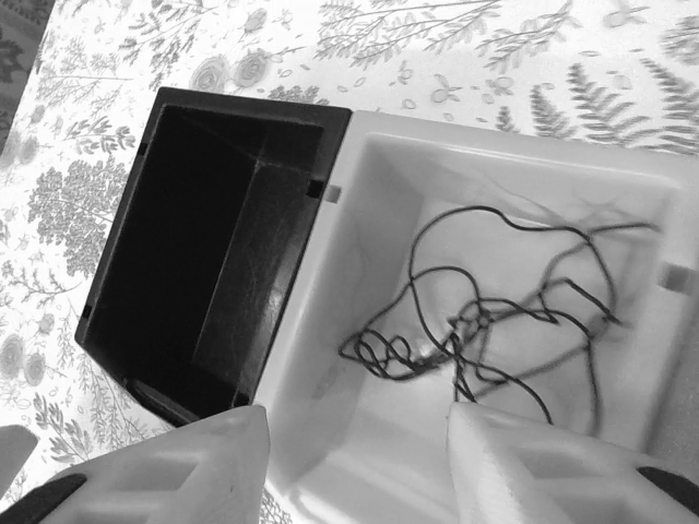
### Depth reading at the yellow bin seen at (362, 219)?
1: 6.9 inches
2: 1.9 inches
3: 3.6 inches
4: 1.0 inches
1

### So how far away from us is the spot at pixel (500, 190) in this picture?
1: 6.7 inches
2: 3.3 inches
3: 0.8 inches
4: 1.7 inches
1

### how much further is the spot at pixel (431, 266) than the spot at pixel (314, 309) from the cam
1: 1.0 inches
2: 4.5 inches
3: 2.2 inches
3

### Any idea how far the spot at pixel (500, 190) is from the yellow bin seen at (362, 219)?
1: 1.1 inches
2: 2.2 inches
2

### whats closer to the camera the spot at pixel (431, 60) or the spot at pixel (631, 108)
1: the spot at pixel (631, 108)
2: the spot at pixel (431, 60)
1

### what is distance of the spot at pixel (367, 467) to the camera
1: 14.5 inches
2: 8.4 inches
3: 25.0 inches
2

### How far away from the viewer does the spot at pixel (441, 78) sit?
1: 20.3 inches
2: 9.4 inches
2

